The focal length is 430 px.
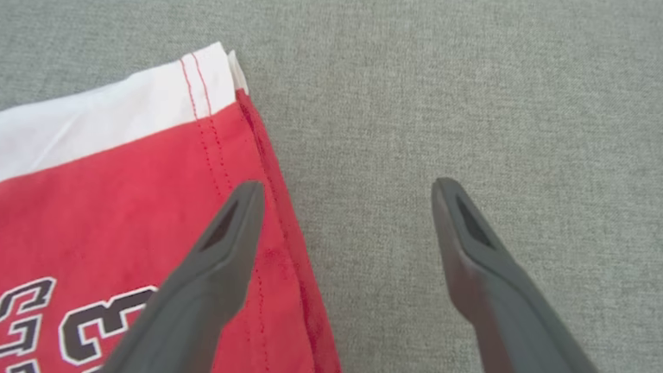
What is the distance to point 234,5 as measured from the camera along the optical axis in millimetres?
195

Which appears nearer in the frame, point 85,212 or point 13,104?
point 85,212

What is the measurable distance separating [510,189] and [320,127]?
0.079 m

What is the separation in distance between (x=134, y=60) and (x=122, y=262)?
90mm

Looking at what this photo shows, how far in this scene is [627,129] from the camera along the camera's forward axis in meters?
0.168

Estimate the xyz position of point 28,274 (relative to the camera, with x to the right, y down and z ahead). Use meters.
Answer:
(-0.100, 0.029, 0.144)

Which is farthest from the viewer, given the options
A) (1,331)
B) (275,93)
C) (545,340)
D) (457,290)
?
(275,93)

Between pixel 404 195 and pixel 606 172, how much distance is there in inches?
3.29

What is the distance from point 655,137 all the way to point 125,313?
8.44 inches

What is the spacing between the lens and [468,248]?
8.6 cm

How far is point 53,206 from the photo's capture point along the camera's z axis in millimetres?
152

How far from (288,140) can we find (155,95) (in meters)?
0.053

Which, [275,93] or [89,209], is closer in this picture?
[89,209]

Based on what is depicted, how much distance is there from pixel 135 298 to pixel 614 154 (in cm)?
18.8

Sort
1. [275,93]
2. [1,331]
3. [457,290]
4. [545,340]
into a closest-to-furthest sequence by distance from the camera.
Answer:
[545,340]
[457,290]
[1,331]
[275,93]

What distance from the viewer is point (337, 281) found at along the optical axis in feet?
0.499

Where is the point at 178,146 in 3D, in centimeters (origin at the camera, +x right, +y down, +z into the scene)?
(-5.7, -1.5, 16.1)

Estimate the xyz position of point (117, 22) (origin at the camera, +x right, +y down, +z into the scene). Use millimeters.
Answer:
(-95, -74, 193)

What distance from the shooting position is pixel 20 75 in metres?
0.184

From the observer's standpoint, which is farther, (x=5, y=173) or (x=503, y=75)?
(x=503, y=75)

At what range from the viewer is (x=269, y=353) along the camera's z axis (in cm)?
14.0

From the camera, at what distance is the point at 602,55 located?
0.594 feet

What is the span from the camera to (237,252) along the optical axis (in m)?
0.089
